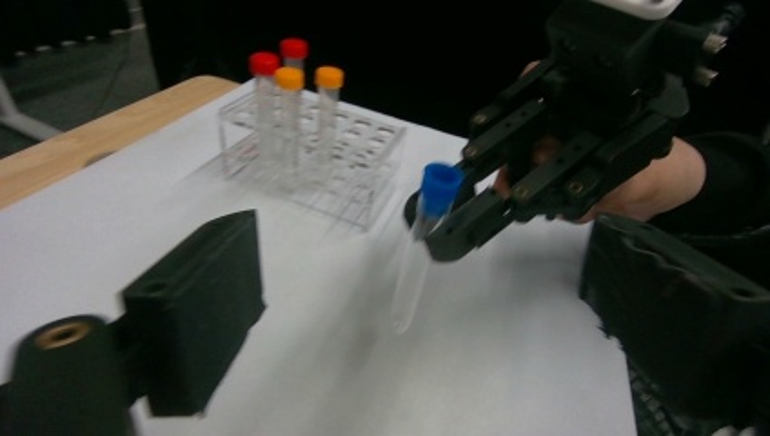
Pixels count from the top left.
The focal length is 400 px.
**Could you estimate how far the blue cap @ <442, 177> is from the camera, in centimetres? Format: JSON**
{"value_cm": 17.0}

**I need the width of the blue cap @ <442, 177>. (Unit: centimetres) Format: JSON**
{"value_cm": 1.5}

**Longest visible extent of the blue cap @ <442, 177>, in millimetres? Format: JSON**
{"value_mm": 22}

